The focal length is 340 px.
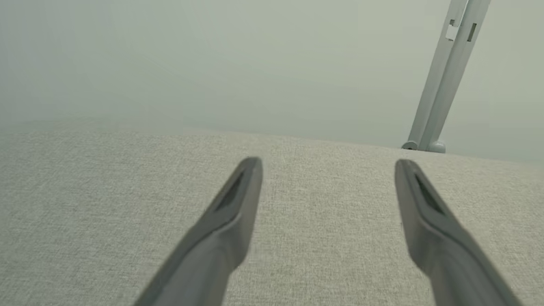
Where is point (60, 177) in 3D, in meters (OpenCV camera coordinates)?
(-0.186, 0.022, 0.317)

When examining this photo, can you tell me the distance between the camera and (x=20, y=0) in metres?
0.641

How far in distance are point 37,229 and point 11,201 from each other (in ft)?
0.165

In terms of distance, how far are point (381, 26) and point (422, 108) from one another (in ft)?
0.651

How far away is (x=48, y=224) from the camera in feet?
0.867

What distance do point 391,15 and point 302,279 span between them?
0.539m

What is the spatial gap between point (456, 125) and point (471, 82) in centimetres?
9.9

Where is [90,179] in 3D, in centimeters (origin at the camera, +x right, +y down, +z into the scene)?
(-15.9, 2.4, 31.3)

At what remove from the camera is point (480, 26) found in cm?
58.8

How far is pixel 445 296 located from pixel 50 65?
0.819 metres

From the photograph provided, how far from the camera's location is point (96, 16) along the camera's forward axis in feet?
2.115

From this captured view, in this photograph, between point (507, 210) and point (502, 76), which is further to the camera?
point (502, 76)

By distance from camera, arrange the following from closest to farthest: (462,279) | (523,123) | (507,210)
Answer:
(462,279) → (507,210) → (523,123)

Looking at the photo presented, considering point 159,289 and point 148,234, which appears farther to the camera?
point 148,234

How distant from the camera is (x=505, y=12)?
57.1 centimetres

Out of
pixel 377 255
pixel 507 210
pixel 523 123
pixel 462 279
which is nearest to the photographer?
pixel 462 279

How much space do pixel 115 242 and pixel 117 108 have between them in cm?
55.3

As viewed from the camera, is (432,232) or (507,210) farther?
(507,210)

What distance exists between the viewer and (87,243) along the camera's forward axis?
24.9 centimetres

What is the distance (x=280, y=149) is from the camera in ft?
1.265

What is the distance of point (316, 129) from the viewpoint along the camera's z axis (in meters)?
0.718

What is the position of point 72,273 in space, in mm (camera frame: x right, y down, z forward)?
(-127, 78, 228)

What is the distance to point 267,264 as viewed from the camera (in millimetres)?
237
